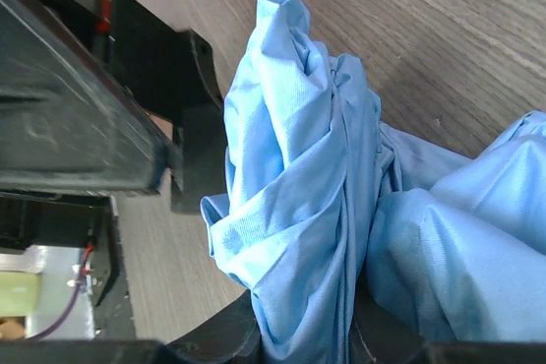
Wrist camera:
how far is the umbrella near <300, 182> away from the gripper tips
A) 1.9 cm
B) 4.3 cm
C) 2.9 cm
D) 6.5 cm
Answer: D
